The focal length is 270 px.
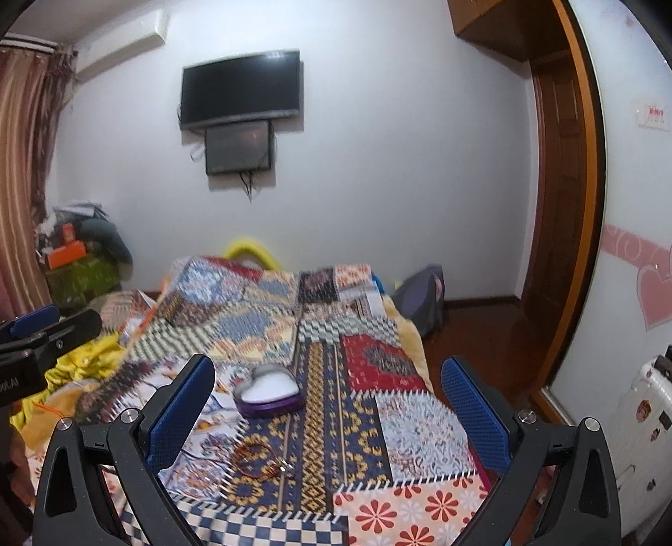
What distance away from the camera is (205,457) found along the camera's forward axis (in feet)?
0.831

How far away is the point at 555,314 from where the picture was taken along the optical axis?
142.9cm

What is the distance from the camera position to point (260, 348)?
1.614 feet

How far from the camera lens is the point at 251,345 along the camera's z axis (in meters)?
0.496

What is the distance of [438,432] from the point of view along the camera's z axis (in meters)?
0.299

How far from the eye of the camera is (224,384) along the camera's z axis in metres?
0.405

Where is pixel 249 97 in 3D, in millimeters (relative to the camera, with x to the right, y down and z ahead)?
(-476, -1008, 1254)

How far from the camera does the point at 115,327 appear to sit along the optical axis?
0.844 metres

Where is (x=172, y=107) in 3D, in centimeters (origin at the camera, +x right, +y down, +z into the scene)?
(-102.1, -107.3, 125.5)

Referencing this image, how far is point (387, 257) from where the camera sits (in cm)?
172.9

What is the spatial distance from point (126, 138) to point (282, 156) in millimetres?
1151

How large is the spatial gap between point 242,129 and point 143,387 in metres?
1.421

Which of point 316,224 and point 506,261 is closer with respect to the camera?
point 316,224

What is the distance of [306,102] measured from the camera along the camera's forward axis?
1360 mm

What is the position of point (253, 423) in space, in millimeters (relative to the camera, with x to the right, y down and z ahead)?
(-114, 209, 324)

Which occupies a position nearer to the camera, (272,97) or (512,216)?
(272,97)

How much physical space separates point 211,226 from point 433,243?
1435 millimetres

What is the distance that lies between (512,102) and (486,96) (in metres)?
0.269

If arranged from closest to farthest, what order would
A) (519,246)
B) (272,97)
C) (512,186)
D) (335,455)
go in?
(335,455)
(272,97)
(512,186)
(519,246)

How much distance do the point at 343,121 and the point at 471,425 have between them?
5.385 ft

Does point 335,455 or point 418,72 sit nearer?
point 335,455

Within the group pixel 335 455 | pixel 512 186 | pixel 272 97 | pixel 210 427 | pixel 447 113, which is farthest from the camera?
pixel 512 186

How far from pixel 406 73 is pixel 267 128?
3.081 ft
